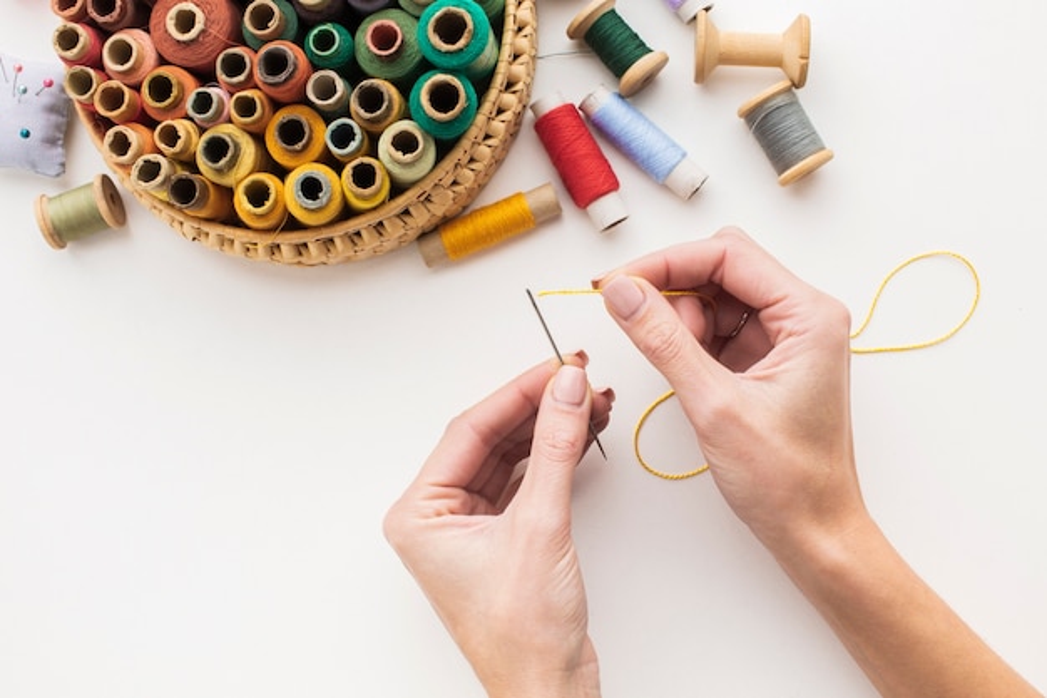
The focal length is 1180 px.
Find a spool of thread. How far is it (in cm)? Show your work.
Position in the image: (489, 225)
Edge pixels: (422, 253), (557, 198)
Size in the image = √((557 - 422)² + (253 - 198)²) = 146 px
Real size ≈ 7.0 cm
Distance = focal length · real size / size in the image = 1180 · 7.0 / 146 = 56.6 cm
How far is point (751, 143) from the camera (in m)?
0.577
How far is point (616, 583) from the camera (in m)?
0.570
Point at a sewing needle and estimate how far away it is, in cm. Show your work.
Position in the image: (562, 362)
Edge pixels: (529, 288), (606, 459)
Size in the image = √((606 - 529)² + (459 - 288)²) = 188 px
Real size ≈ 8.5 cm
Distance = focal length · real size / size in the image = 1180 · 8.5 / 188 = 53.4 cm
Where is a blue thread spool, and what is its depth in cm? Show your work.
Position in the image: (643, 143)
Edge pixels: (589, 96), (699, 188)
Size in the image = √((699 - 589)² + (188 - 96)²) = 143 px
Real size ≈ 6.9 cm
Distance = focal length · real size / size in the image = 1180 · 6.9 / 143 = 56.9 cm
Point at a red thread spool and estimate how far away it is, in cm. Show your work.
Position in the image: (579, 161)
Edge pixels: (544, 99), (614, 225)
Size in the image = √((614 - 544)² + (225 - 99)²) = 144 px
Real size ≈ 6.8 cm
Distance = focal length · real size / size in the image = 1180 · 6.8 / 144 = 55.7 cm
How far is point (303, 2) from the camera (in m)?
0.507
